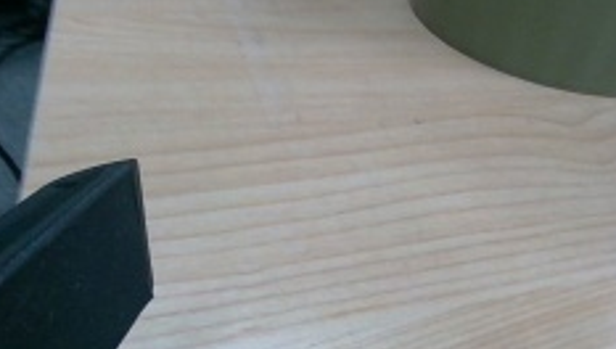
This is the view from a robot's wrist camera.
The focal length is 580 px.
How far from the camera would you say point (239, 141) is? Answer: 20.6 centimetres
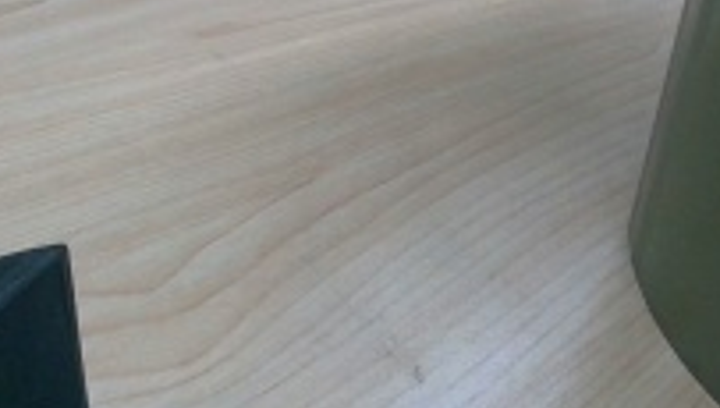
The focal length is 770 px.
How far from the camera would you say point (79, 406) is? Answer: 8.8 centimetres
